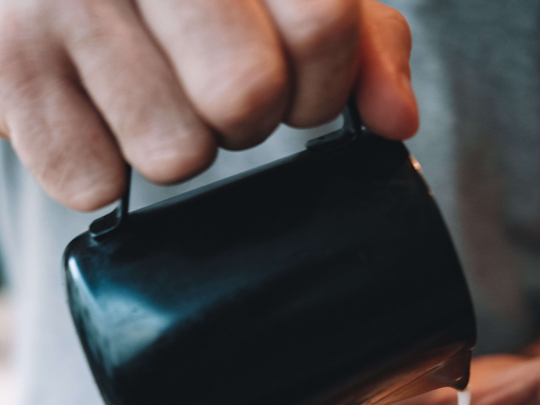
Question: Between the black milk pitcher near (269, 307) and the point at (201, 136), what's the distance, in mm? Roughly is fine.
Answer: 46 mm

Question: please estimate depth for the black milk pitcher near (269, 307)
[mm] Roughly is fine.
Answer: 232 mm

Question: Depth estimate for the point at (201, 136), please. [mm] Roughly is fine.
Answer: 218 mm

